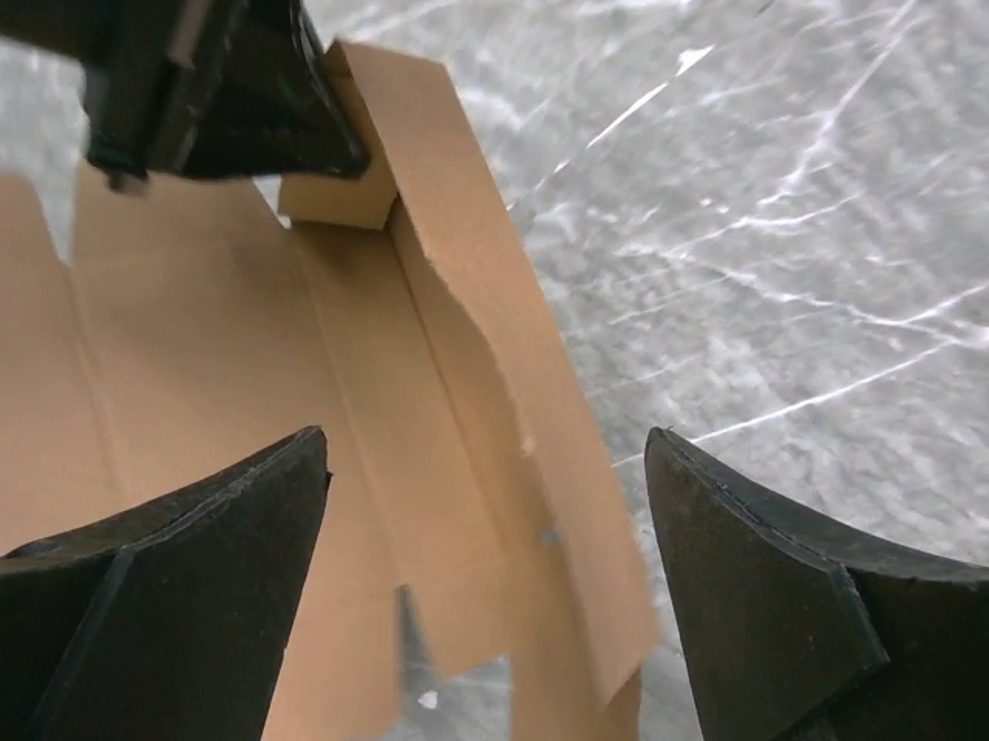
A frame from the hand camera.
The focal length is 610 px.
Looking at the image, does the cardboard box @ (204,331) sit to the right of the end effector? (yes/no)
no
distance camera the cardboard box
about 268 millimeters
